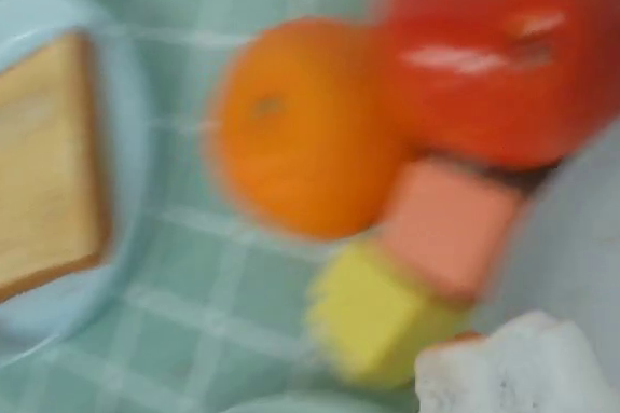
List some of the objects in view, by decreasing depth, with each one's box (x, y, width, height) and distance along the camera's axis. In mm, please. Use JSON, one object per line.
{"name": "orange fruit", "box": [210, 18, 201, 221], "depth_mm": 320}
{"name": "yellow block", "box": [307, 239, 161, 149], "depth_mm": 318}
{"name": "pink block", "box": [380, 159, 143, 144], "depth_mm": 306}

